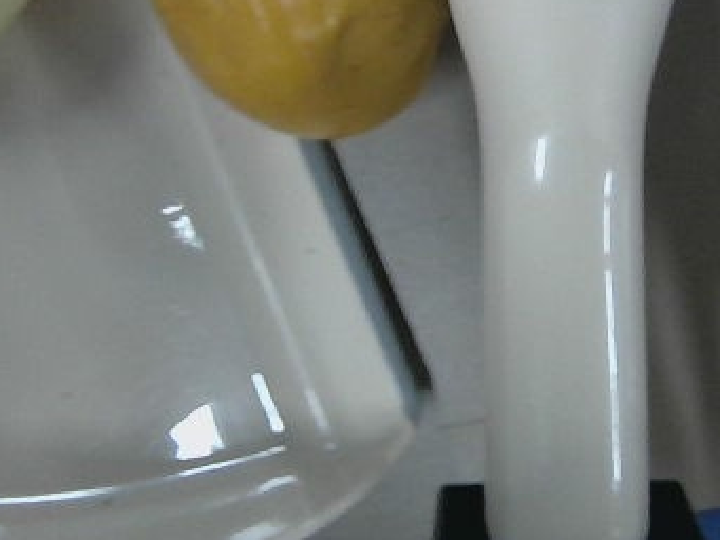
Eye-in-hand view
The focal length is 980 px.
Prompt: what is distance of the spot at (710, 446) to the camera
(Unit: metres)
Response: Approximately 0.214 m.

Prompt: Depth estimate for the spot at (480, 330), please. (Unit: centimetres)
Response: Somewhere near 21.8 cm.

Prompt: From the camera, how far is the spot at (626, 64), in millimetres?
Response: Looks like 133 mm.

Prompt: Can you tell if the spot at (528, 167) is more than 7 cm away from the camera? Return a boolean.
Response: true

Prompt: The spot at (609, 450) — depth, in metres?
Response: Maybe 0.136 m.

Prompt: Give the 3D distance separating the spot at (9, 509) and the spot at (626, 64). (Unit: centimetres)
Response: About 18.5 cm apart.

